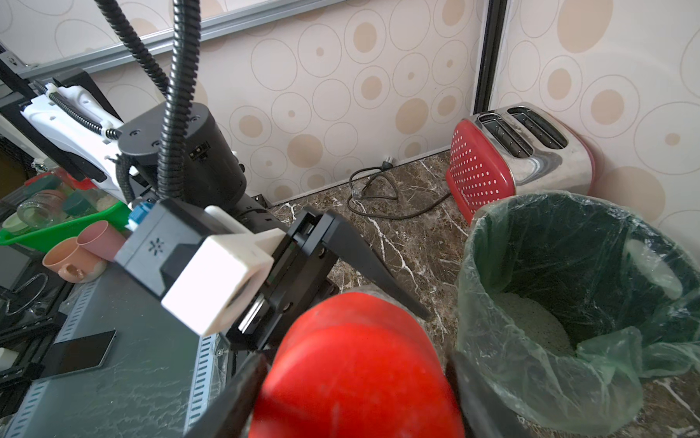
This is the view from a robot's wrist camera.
- the bin near x=549, y=387 ↔ pixel x=362, y=174 distance: 25.9 inches.
- distance camera to pixel x=638, y=130: 16.9 inches.
- the bin near x=549, y=387 range from camera: 7.8 inches.
- how much farther pixel x=362, y=174 is than pixel x=239, y=277: 27.5 inches.
- spatial distance pixel x=239, y=277 to pixel x=83, y=4: 27.5 inches.
- pixel x=461, y=115 observed depth: 32.0 inches.
- pixel x=58, y=256 depth from viewpoint: 27.8 inches.
- pixel x=58, y=256 / pixel x=461, y=115 distance: 46.9 inches.
